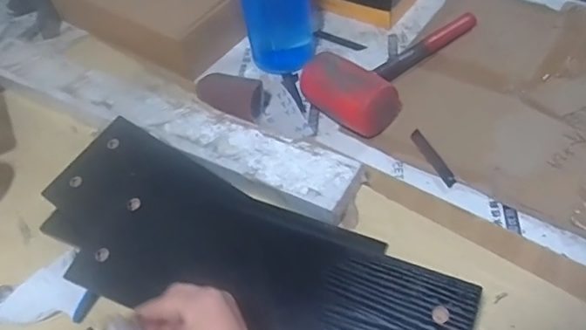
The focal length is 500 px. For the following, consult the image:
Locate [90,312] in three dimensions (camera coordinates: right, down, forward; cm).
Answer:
(-22.1, 16.1, 54.5)

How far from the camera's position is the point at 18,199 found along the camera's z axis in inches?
26.34

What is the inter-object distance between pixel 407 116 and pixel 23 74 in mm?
590

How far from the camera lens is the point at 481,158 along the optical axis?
64.0 centimetres

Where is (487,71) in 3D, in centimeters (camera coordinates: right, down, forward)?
(29.6, -14.3, 76.3)

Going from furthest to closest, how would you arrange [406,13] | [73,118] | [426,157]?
[406,13] → [73,118] → [426,157]

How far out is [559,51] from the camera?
29.43 inches

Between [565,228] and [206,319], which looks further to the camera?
[565,228]

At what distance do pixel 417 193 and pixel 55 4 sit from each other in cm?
73.8

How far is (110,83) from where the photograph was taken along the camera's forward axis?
2.436 ft

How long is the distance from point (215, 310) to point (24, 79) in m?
0.58

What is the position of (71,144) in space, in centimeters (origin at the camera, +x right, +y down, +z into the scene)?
(-32.3, -3.0, 72.7)

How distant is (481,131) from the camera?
0.67 meters

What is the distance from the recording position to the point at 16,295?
0.54 m

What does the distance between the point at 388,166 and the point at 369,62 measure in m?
0.22

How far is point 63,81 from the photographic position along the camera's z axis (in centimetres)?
74.6

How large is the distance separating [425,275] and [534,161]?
0.26 metres

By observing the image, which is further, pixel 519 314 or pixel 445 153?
pixel 445 153

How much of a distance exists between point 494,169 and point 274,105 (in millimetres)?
319

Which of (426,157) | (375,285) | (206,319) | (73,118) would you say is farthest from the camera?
(73,118)

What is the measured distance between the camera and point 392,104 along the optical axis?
26.12 inches

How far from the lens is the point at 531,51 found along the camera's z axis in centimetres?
75.6

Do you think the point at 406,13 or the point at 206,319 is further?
the point at 406,13
